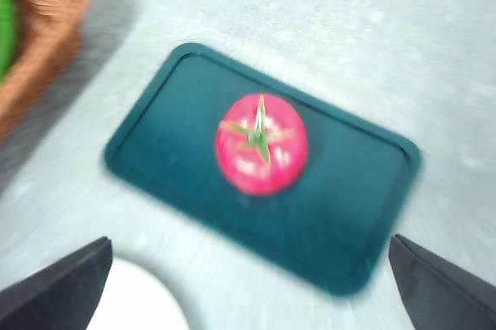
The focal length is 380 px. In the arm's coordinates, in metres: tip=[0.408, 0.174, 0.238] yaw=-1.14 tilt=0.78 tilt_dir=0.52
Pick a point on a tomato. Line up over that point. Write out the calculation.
Tomato: at (260, 143)
Going straight down, the gripper lands at: (270, 290)
Gap right in the picture ≈ -0.003 m
Gap up in the picture ≈ 0.098 m
Picture right, in the arm's axes = (cos(yaw), sin(yaw)) = (cos(-1.14), sin(-1.14)) = (0.418, -0.909)
Picture up, in the arm's axes = (-sin(yaw), cos(yaw)) = (0.909, 0.418)
Move = gap right * picture right + gap up * picture up = -0.003 * (0.418, -0.909) + 0.098 * (0.909, 0.418) = (0.088, 0.044) m
Goal = tip + move = (0.408, 0.174) + (0.088, 0.044) = (0.496, 0.218) m
Distance to move = sqrt(0.088^2 + 0.044^2) = 0.098 m
Already lined up (within 0.02 m)? 0.098 >= 0.02, so no
